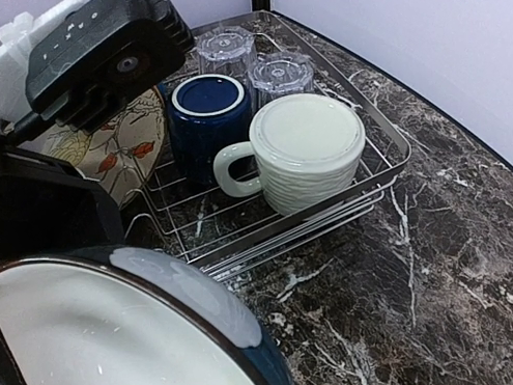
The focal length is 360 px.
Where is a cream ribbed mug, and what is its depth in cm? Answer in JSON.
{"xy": [306, 143], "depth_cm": 28.6}
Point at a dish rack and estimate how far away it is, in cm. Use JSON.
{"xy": [204, 223], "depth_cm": 37.7}
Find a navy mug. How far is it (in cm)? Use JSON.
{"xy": [209, 107], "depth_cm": 30.5}
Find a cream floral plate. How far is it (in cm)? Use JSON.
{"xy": [119, 156], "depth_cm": 33.3}
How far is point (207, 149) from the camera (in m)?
0.322
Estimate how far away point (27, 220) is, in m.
0.108
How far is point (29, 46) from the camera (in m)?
0.085
